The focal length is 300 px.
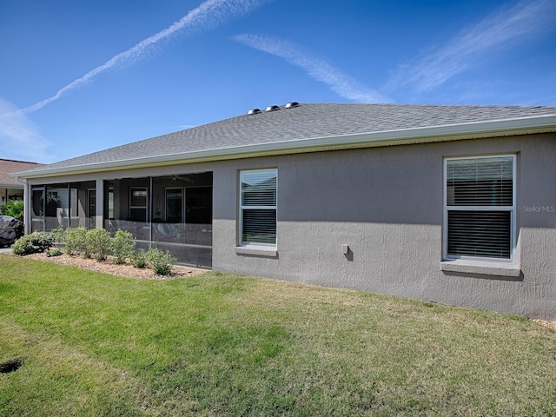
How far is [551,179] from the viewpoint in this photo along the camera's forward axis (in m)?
4.49

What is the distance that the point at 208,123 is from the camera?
43.9 ft

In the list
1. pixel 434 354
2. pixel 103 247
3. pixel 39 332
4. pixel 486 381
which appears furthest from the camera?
pixel 103 247

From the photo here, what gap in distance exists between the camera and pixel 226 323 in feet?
14.0

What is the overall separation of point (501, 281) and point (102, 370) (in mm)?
5669

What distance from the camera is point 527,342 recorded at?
12.4ft

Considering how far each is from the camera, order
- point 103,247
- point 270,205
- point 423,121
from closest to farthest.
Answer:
point 423,121
point 270,205
point 103,247

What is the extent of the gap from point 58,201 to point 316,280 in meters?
12.4

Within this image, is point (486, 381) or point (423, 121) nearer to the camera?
point (486, 381)

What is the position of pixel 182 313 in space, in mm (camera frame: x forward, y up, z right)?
(4676, -1624, -1489)

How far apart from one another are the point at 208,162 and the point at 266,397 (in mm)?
6185

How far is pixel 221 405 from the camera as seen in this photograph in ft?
8.46

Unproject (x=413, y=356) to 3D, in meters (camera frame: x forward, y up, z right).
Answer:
(3.39, -1.67, 1.52)

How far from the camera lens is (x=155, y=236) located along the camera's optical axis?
868 centimetres

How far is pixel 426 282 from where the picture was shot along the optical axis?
17.5ft

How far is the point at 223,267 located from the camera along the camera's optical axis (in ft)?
25.0

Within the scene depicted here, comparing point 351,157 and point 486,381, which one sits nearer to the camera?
point 486,381

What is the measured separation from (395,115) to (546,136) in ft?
9.35

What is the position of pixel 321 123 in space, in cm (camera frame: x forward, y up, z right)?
(759, 213, 110)

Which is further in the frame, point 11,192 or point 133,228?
point 11,192

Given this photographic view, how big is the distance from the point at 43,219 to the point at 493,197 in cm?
1498

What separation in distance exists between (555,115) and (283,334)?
15.6 feet

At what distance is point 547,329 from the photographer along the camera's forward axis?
4.19m
